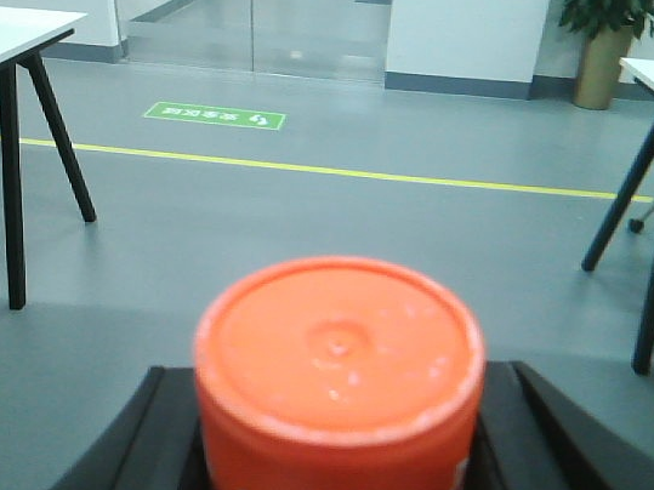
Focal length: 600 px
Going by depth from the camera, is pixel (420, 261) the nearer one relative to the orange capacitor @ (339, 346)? no
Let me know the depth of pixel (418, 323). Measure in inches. 3.6
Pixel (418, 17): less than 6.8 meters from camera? yes
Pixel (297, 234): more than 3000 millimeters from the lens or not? no
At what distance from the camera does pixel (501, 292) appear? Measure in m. 1.997
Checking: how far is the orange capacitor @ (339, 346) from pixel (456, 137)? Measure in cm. 336.4
